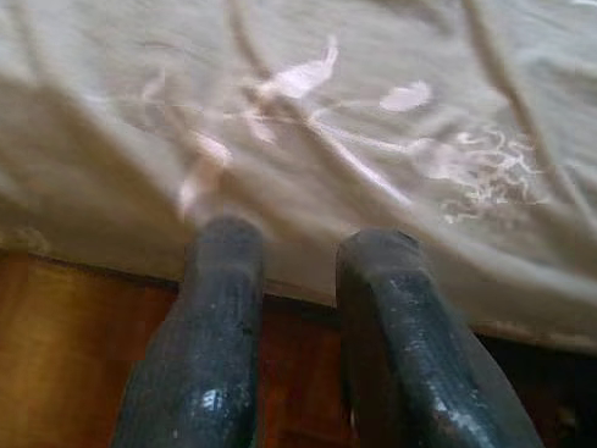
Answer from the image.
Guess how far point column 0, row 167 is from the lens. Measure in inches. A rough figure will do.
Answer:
11 in
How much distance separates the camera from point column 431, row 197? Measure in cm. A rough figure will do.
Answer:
27 cm
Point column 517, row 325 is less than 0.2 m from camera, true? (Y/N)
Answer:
N
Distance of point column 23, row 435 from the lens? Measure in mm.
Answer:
788 mm
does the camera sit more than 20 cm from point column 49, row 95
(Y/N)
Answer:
Y
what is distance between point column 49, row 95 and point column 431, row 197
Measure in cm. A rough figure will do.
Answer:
22 cm
